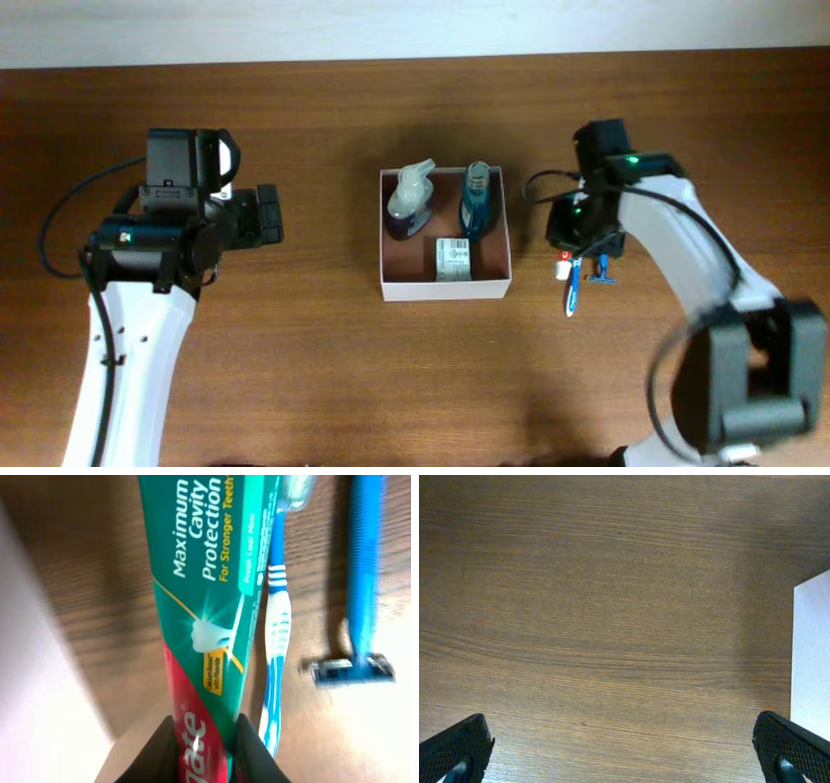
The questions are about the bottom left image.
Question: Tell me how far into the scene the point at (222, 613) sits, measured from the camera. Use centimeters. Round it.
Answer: 6 cm

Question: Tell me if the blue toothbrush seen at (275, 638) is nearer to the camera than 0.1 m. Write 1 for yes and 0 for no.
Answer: 0

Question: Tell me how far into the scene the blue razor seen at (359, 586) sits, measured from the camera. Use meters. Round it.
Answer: 0.13 m

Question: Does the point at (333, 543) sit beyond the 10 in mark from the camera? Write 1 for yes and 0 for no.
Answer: 0

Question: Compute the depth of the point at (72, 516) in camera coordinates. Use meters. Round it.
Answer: 0.15 m

